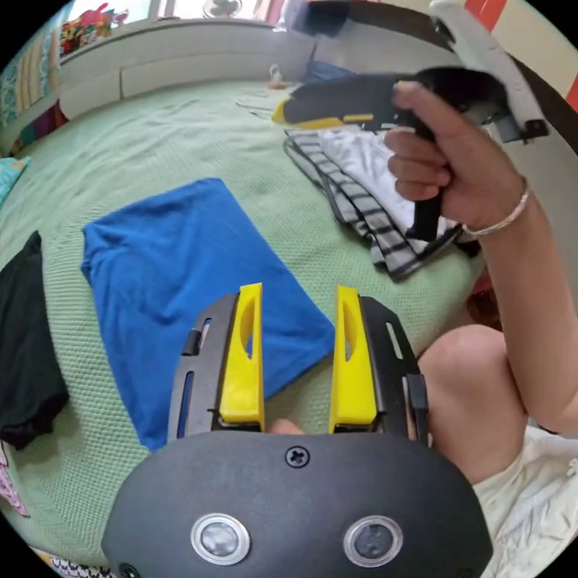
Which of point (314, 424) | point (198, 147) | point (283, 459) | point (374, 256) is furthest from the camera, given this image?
point (198, 147)

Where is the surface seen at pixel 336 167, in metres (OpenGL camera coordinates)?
(0.106, 0.285, -0.430)

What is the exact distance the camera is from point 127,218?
1.042ft

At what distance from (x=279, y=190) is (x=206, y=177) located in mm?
170

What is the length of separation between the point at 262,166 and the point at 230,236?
9.97 inches

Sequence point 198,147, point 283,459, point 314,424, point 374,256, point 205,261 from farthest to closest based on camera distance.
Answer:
point 198,147
point 374,256
point 205,261
point 314,424
point 283,459

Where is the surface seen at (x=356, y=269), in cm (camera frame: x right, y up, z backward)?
(12.5, 3.7, -37.3)

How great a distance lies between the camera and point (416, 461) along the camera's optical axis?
0.128 ft

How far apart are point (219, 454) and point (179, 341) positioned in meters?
0.235

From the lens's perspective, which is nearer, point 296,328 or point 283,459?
point 283,459

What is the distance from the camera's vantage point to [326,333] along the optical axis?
28.9cm

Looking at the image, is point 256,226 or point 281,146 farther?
point 281,146

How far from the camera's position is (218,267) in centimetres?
30.9

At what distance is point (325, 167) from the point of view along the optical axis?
432 mm

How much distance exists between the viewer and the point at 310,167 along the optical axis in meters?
0.457

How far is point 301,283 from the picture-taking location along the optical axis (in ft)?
1.123

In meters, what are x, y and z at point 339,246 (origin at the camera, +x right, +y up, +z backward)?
(0.097, 0.084, -0.393)

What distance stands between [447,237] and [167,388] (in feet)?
2.031

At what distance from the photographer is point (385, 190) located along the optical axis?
1.340 ft

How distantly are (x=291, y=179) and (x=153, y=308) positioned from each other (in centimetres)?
40.4

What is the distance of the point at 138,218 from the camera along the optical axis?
1.064 ft

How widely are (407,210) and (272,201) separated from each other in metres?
0.300

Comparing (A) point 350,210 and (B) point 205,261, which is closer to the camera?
(B) point 205,261
